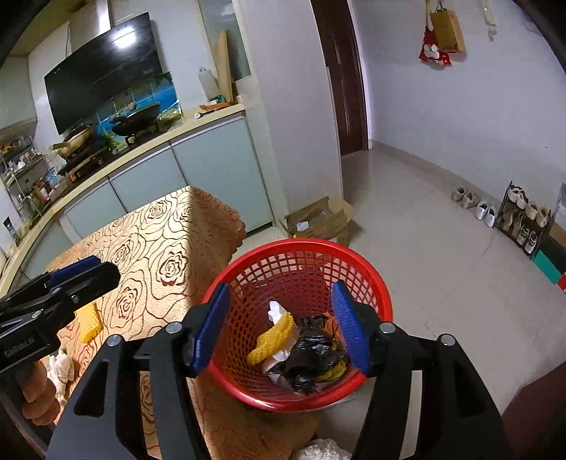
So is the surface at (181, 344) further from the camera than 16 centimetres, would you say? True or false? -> False
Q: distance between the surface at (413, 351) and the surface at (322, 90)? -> My estimate is 94.7 centimetres.
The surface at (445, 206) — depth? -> Close to 120.3 centimetres.
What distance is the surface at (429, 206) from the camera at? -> 123.9 centimetres.
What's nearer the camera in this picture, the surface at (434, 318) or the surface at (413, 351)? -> The surface at (413, 351) is the nearer one.
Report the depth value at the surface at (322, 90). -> Approximately 75.6 centimetres.
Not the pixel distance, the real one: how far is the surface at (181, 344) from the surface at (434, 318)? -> I'd say 102.2 centimetres.
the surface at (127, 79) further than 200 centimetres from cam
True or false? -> False
